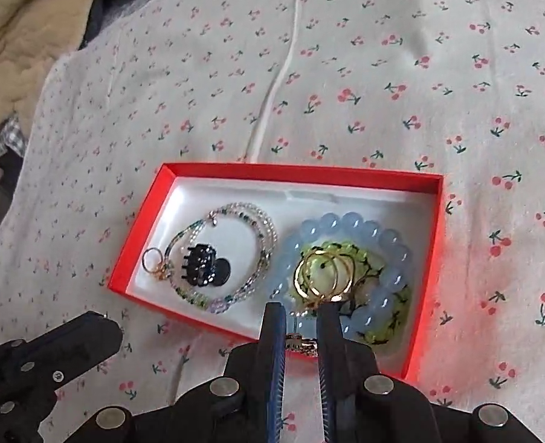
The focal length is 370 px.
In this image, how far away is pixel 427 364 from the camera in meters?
0.169

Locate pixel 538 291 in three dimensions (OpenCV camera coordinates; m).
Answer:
(0.135, 0.037, 0.153)

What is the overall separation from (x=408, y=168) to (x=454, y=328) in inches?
4.13

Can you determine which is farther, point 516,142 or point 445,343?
point 516,142

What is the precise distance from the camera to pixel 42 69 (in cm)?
72.9

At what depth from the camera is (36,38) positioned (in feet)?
2.370

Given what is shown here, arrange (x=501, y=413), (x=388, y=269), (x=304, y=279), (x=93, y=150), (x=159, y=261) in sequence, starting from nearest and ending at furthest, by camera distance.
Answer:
(x=501, y=413), (x=388, y=269), (x=304, y=279), (x=159, y=261), (x=93, y=150)

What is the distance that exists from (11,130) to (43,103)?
231 mm

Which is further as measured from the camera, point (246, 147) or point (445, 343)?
point (246, 147)

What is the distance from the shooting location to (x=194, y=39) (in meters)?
0.406

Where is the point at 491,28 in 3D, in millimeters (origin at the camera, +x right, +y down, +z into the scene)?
(179, -162, 239)

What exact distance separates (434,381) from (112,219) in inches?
11.88

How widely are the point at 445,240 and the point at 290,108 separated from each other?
16.2 centimetres

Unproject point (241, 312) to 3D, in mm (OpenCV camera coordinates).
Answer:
(-16, 48, 190)

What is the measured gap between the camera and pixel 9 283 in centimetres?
39.8

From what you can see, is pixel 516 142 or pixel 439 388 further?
pixel 516 142

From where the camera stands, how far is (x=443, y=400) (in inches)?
6.01

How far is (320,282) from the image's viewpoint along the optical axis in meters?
0.175

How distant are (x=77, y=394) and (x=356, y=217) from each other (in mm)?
262

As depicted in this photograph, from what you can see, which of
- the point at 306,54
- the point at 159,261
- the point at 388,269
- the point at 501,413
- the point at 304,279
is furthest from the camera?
the point at 306,54

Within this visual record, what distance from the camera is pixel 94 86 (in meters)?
0.526

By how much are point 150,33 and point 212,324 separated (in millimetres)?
439

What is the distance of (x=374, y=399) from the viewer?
0.226 ft
